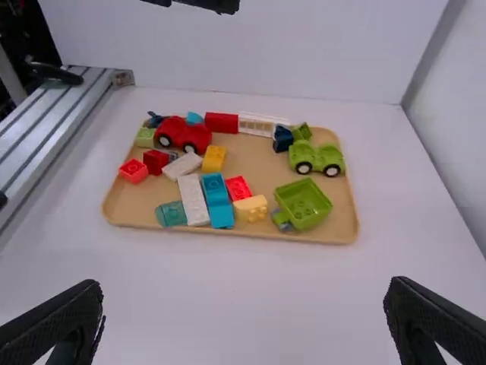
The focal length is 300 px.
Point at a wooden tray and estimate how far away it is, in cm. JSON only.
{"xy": [130, 204], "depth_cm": 45.2}
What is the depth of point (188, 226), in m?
0.419
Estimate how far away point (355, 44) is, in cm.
60.6
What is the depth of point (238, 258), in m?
0.403
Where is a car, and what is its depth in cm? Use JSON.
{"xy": [175, 132], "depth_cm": 52.4}
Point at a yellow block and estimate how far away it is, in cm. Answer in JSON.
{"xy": [250, 209], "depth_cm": 41.8}
